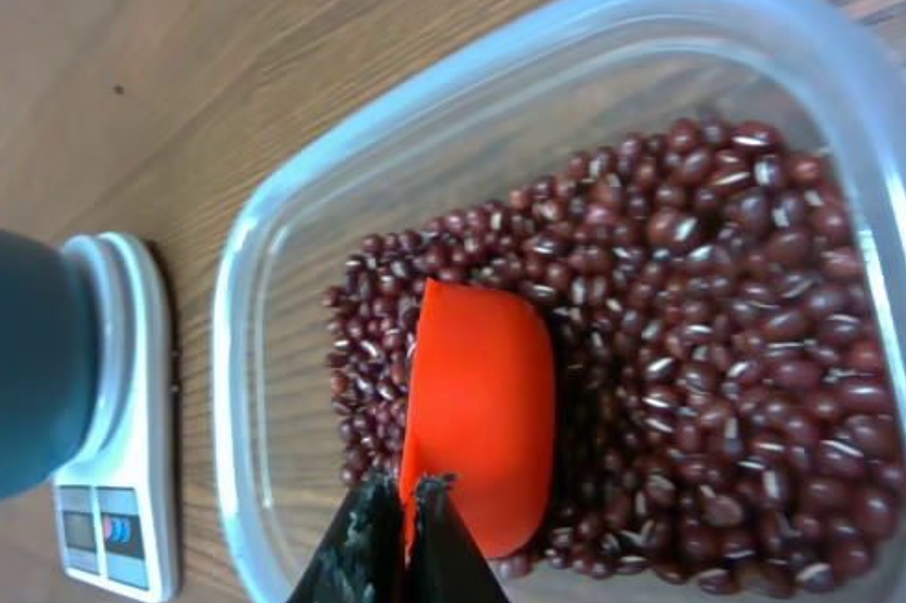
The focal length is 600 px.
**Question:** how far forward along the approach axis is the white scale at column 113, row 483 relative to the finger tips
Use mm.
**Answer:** 196 mm

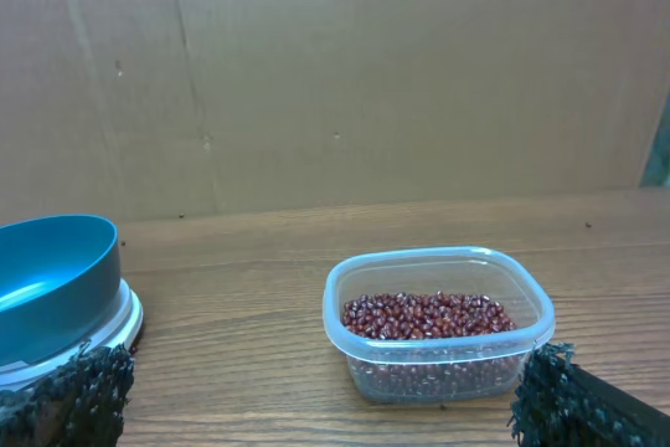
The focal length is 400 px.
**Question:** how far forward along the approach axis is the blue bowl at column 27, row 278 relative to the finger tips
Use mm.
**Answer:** 260 mm

